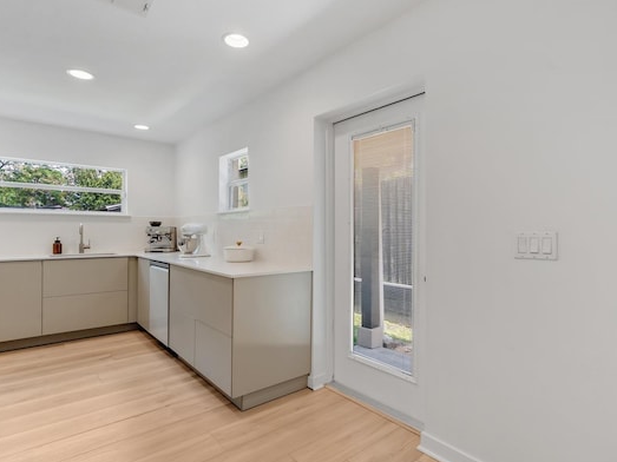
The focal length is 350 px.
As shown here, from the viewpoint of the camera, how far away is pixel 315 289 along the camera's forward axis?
260 centimetres

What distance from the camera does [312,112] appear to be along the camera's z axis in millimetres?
2613

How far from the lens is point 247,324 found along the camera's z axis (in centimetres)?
230

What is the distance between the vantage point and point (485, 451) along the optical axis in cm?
159

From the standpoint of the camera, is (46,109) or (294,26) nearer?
(294,26)

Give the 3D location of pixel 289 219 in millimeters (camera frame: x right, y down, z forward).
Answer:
(-145, -90, 2818)

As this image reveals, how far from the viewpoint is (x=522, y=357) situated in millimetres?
1468

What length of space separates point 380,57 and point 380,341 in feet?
5.90

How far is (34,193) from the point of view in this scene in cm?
418

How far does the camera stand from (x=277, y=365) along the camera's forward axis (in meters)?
2.42

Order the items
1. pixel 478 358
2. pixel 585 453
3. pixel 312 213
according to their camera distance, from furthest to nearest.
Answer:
pixel 312 213
pixel 478 358
pixel 585 453

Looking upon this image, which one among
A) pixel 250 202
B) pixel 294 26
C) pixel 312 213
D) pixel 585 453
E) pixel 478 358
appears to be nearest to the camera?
pixel 585 453

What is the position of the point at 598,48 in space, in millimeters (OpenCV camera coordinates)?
(1088, -682, 1263)

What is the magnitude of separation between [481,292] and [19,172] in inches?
191

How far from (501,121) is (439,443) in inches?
63.0

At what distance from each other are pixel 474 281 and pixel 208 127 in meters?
3.44

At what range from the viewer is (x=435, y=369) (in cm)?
179

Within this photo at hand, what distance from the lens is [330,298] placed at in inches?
105

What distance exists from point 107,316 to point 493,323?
3956 mm

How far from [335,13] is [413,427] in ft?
7.99

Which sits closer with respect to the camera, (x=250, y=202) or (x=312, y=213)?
(x=312, y=213)

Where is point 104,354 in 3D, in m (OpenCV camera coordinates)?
(-1.92, 1.16, 3.42)

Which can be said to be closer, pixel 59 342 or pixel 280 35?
pixel 280 35
